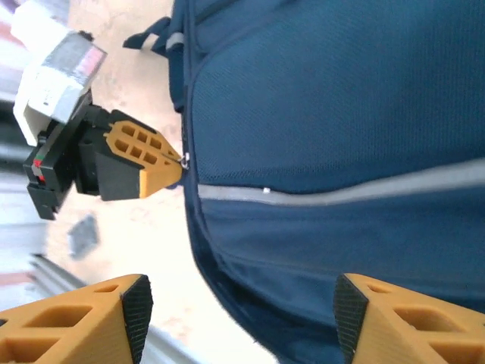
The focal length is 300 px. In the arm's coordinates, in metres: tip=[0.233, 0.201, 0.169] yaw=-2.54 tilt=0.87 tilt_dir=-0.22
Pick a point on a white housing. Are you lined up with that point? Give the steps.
White housing: at (41, 91)
Going straight down, the gripper lands at: (342, 259)
Error right in the picture ~ -0.132 m
Error up in the picture ~ 0.094 m
Picture right, in the arm's axes = (cos(yaw), sin(yaw)) = (cos(-2.54), sin(-2.54)) = (-0.824, -0.566)
Picture up, in the arm's axes = (-sin(yaw), cos(yaw)) = (0.566, -0.824)
Move = error right * picture right + error up * picture up = -0.132 * (-0.824, -0.566) + 0.094 * (0.566, -0.824) = (0.162, -0.003) m
New position = tip + move = (0.233, 0.201) + (0.162, -0.003) = (0.395, 0.198) m
Length of the move = sqrt(0.162**2 + (-0.003)**2) = 0.162 m
Lined up (within 0.02 m)? 0.162 >= 0.02, so no
